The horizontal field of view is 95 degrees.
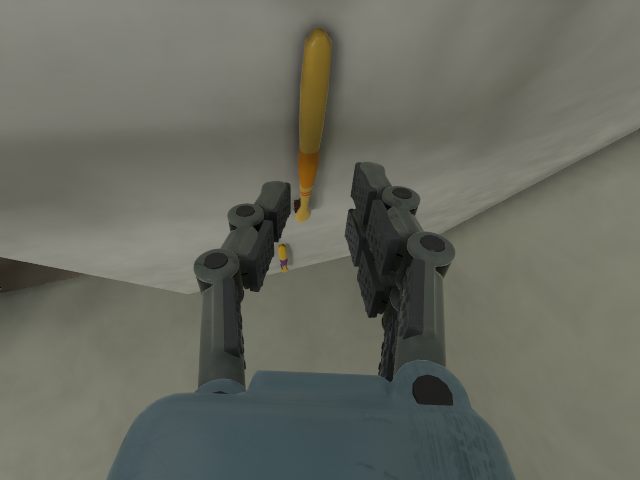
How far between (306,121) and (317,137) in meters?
0.015

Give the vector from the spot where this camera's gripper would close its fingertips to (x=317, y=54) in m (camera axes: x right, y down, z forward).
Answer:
(-0.001, -0.053, -0.036)

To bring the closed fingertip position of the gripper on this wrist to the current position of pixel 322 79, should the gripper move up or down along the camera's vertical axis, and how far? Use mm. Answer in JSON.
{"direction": "up", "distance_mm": 50}

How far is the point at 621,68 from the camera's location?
0.612 ft

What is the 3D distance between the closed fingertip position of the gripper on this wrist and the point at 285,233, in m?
0.221

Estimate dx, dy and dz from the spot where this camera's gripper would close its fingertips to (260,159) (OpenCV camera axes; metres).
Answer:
(-0.037, -0.034, 0.037)

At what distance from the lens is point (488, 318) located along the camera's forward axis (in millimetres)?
628

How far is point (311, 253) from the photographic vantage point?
0.540 metres

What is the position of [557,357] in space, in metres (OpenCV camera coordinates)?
(0.389, 0.192, 0.482)

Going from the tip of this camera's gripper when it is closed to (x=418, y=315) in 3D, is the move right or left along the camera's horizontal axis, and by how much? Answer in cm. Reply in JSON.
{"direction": "right", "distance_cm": 2.4}

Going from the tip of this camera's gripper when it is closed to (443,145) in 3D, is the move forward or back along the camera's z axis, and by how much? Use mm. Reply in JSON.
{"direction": "forward", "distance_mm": 86}

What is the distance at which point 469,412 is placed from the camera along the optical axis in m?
0.054

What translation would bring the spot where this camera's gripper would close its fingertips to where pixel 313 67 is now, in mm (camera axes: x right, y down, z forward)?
(-2, -51, -31)

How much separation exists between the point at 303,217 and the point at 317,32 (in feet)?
0.569

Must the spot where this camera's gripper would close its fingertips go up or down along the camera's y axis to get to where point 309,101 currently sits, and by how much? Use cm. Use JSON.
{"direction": "up", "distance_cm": 4.6}

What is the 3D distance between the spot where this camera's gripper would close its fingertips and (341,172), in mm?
95

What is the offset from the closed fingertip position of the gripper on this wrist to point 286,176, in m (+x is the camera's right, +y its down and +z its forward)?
(-0.024, -0.031, 0.068)

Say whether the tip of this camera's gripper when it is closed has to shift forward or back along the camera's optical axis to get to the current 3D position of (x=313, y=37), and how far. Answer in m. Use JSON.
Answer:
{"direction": "back", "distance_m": 0.041}

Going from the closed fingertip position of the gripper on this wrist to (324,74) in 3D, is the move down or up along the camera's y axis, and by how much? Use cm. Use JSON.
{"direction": "up", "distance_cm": 5.1}
